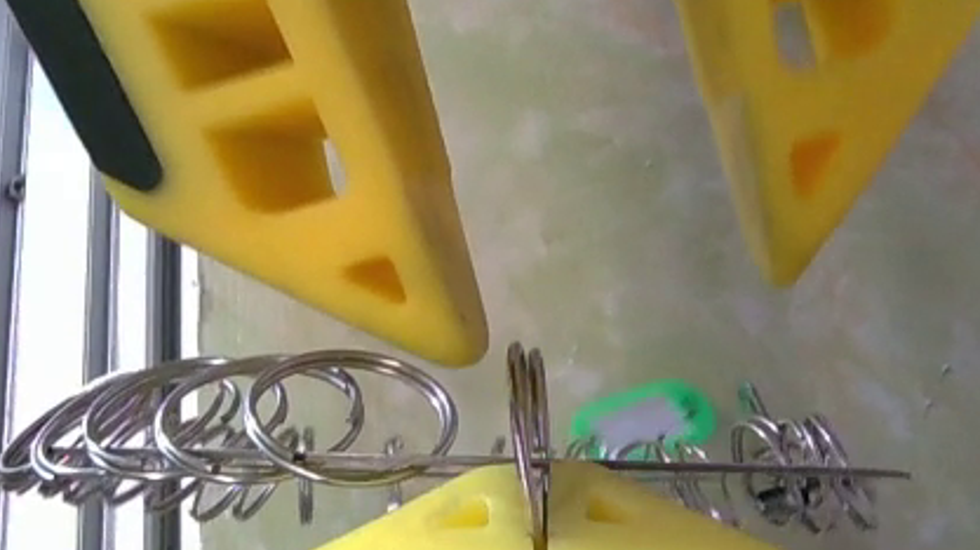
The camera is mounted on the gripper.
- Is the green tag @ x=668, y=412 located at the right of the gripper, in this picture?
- Yes
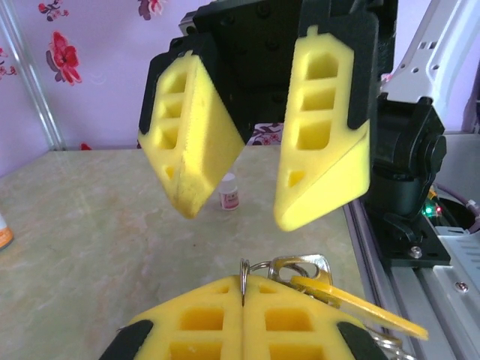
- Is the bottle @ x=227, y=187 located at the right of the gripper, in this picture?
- No
